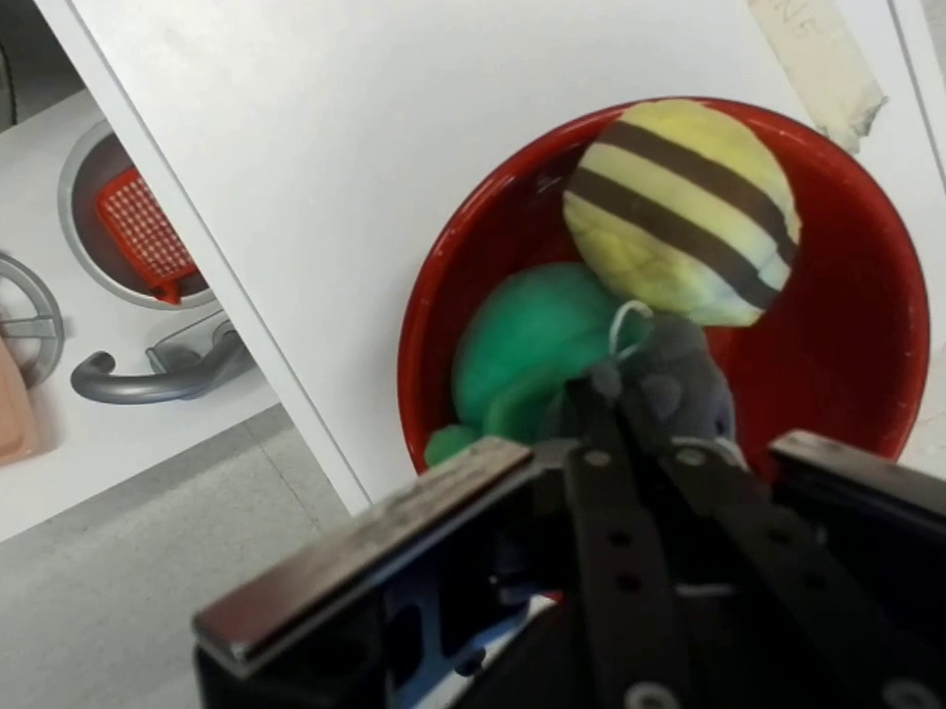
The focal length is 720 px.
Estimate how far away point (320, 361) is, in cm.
26.5
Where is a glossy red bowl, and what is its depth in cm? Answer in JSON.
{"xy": [853, 364], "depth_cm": 23.3}
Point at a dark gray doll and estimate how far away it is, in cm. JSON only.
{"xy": [694, 379], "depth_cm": 18.1}
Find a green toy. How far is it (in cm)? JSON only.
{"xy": [532, 334], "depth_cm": 20.6}
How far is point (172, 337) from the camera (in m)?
0.631
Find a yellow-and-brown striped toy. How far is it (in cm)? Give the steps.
Pixel: (680, 212)
Endpoints: (646, 304), (728, 115)
Apparent span = sqrt((728 - 646)^2 + (304 - 115)^2) = 206 px
Actual span ≈ 4.9 cm
Depth = focal length * actual span / apparent span = 720 * 4.9 / 206 = 17.1 cm
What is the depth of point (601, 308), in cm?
20.4
